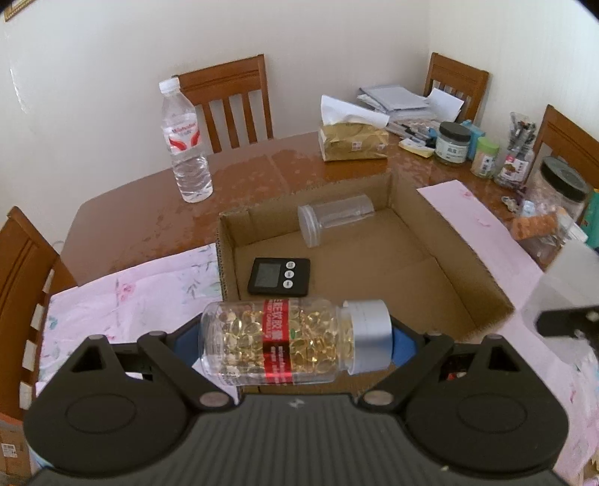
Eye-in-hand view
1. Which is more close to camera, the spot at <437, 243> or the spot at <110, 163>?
The spot at <437, 243>
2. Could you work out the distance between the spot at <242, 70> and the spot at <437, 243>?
About 104.1cm
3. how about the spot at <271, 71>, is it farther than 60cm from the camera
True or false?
True
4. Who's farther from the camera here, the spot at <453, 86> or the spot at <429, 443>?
The spot at <453, 86>
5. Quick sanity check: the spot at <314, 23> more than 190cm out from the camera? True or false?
False
